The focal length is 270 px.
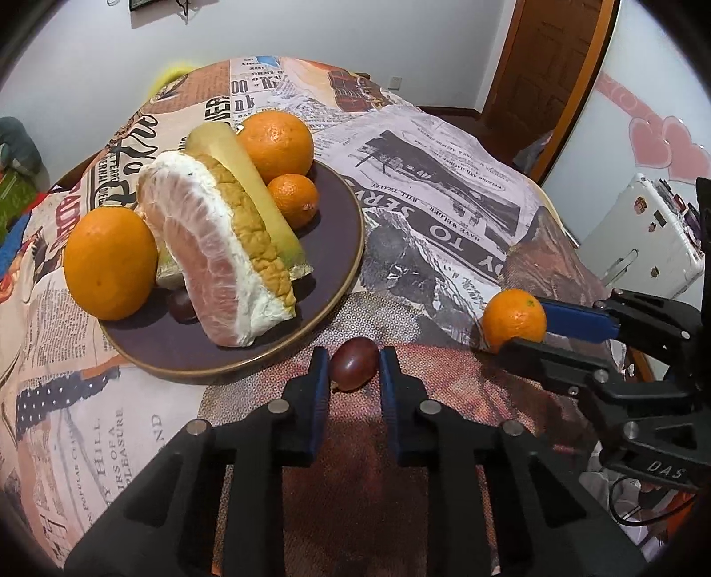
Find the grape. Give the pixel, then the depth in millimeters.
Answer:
(353,363), 115 millimeters

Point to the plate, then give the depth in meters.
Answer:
[342,248], 0.156 meters

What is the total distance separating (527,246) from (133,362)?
30.3 centimetres

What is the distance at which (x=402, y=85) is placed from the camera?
1.429 metres

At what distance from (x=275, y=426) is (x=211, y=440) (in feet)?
0.067

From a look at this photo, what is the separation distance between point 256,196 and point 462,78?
2.224 m

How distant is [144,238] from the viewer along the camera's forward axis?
11.0 centimetres

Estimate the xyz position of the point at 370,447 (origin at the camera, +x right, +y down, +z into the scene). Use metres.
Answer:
(0.006, 0.069, 0.102)

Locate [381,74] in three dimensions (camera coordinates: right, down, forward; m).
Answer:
(0.156, -1.302, 1.303)

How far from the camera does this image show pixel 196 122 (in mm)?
299

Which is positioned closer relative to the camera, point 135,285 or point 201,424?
point 201,424

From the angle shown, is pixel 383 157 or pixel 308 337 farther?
pixel 383 157

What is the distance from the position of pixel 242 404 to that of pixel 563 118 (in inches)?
54.67

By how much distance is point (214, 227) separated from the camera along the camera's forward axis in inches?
3.79

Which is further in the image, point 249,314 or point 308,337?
point 308,337

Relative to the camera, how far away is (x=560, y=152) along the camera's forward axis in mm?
873

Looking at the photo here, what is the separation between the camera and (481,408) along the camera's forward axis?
0.370ft

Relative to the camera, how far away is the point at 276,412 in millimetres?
74

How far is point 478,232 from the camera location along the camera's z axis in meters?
0.197
